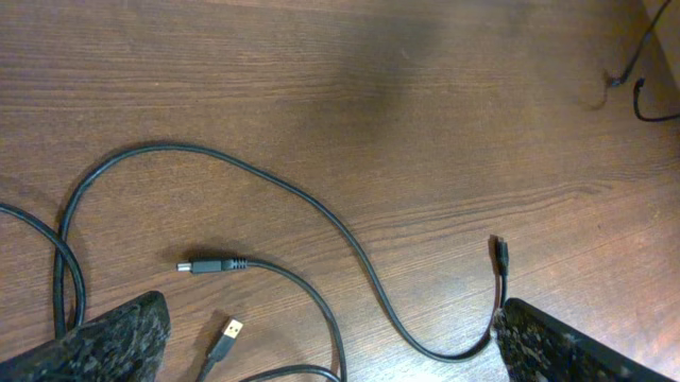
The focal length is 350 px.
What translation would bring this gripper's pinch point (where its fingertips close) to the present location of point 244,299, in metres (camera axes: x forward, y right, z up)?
(0.185, -0.077, -0.054)

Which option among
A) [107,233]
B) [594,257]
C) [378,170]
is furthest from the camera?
[594,257]

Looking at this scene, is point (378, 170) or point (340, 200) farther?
point (378, 170)

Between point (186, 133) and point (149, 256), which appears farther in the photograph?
point (186, 133)

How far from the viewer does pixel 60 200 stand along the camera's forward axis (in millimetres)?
245

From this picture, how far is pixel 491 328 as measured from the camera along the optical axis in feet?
1.234

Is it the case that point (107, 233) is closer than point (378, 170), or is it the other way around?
point (107, 233)

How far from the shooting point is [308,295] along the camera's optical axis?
0.991 feet

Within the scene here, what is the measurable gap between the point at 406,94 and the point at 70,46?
0.320m

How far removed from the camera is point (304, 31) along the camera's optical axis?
366 mm

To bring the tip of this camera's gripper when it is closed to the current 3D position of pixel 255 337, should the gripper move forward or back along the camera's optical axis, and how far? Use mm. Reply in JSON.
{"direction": "forward", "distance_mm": 182}

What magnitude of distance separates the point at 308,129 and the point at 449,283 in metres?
0.219

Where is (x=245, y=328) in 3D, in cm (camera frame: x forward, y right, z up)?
(27.6, -7.6, -11.0)

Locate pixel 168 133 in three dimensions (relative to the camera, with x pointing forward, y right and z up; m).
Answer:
(0.286, -0.144, 0.049)

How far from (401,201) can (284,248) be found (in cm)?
13.5

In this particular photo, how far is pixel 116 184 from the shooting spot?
0.860 ft

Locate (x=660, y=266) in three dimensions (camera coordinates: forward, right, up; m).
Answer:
(0.541, 0.506, -0.119)

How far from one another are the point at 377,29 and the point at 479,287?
1.054 feet

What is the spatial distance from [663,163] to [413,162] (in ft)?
1.835

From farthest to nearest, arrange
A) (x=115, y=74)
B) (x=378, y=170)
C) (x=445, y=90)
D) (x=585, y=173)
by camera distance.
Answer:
1. (x=585, y=173)
2. (x=445, y=90)
3. (x=378, y=170)
4. (x=115, y=74)

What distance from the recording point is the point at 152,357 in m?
0.086

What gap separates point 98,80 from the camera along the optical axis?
0.274 m

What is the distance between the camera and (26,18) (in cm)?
26.3

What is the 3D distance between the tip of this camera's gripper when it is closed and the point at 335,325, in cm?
22.5

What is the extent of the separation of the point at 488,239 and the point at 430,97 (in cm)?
18.3

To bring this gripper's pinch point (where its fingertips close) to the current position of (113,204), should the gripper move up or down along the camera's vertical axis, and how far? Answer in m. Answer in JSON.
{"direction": "up", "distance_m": 0.024}

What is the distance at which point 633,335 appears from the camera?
0.474 meters
